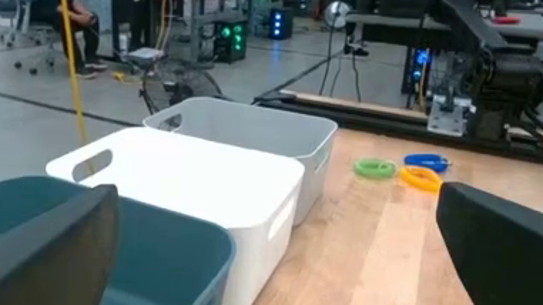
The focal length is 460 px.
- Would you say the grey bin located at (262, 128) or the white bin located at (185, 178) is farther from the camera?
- The grey bin is further away.
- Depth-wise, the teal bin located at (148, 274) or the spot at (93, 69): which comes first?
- The teal bin located at (148, 274) is nearer.
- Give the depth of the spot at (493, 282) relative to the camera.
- It's 9.3 centimeters away.
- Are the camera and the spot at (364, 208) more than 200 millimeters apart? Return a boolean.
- True
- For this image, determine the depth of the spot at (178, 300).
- About 33.0 centimeters from the camera.
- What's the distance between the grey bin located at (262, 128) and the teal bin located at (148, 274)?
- That's roughly 27.9 centimeters.
